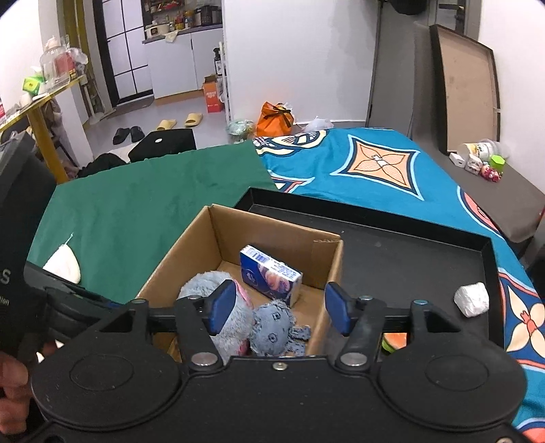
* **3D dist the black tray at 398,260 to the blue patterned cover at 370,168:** 0.242 meters
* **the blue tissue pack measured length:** 0.076 meters
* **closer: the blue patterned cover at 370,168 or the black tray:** the black tray
